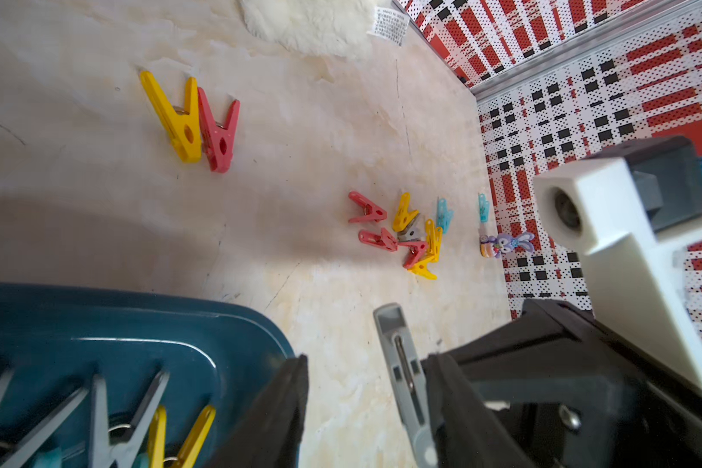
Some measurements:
Is the grey clothespin at column 39, row 434 on the left or right of the gripper as seen in the photo?
left
Is the light blue clothespin at column 443, row 214 on the left or right of the gripper as seen in the photo?
right
Is the red clothespin at column 220, row 135 on the left or right of the gripper as seen in the photo?
left
The light blue clothespin at column 443, row 214 is how far from the camera in m?
~0.45 m
In gripper-forward terms, how far away is the red clothespin at column 220, row 135 from the tips in m?
~0.14 m
Do the fingers need to come up or go down in the wrist cam's view to aim at the grey clothespin at column 39, row 434?
down
